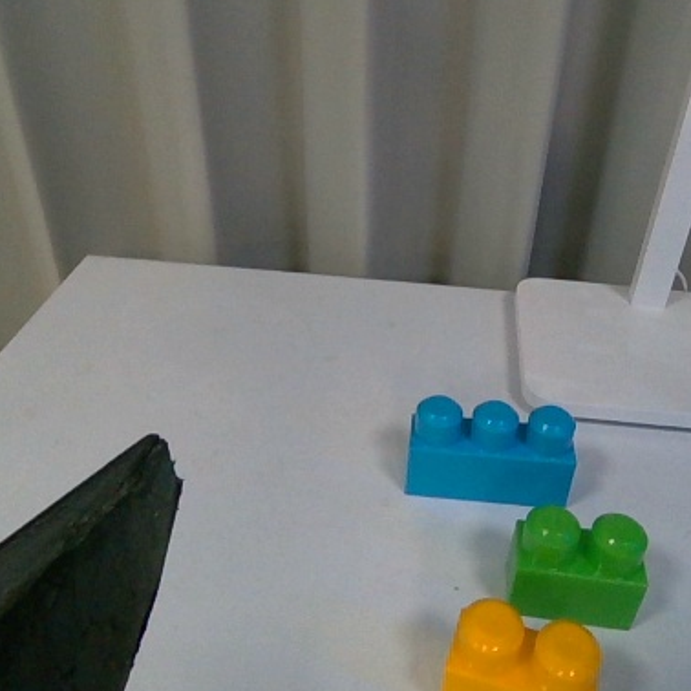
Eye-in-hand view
1. gripper to the yellow block located at (x=525, y=675) move?? left right up down fwd back
I need it in m.
Right 0.041 m, down 0.207 m, forward 0.108 m
